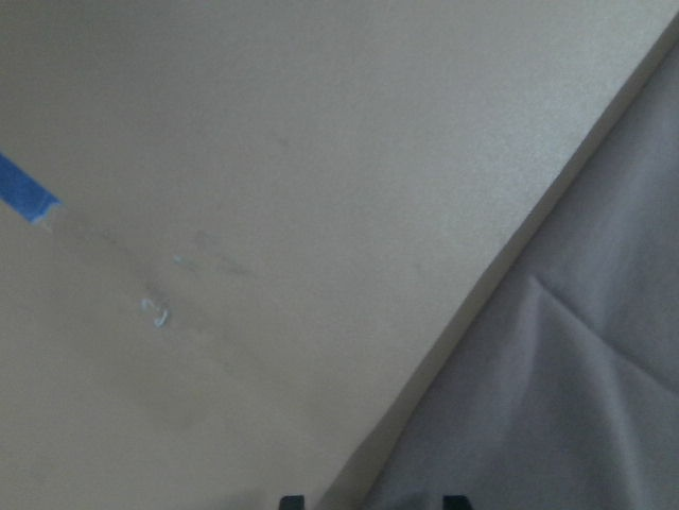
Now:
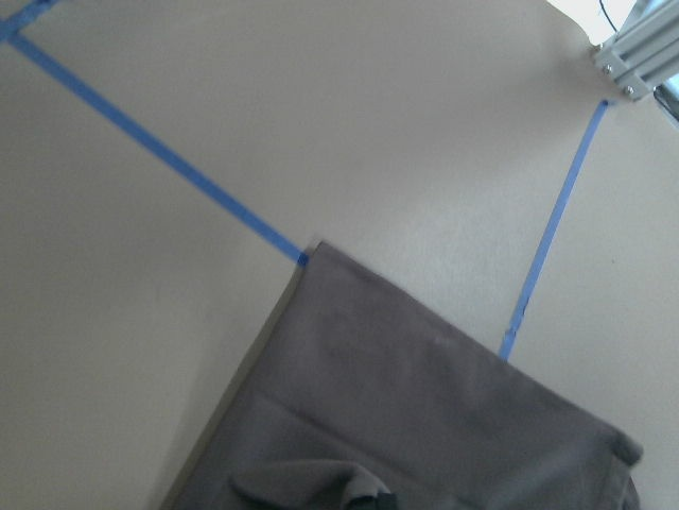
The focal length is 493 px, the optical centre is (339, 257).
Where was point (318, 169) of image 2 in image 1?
out of view
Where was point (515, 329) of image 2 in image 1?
out of view
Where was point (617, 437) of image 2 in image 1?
out of view
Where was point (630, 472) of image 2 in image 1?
out of view
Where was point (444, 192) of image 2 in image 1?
out of view
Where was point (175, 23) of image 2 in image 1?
out of view
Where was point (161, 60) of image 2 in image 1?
out of view
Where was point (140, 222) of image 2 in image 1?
out of view
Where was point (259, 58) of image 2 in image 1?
out of view
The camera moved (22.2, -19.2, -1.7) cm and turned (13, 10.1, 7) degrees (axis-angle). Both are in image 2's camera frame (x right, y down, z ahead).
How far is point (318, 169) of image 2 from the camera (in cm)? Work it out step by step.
Same point in image 1: out of view, so can't triangulate
Estimated depth ≈ 36.2 cm
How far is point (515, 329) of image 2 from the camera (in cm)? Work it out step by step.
Same point in image 1: out of view, so can't triangulate
Estimated depth ≈ 39.3 cm
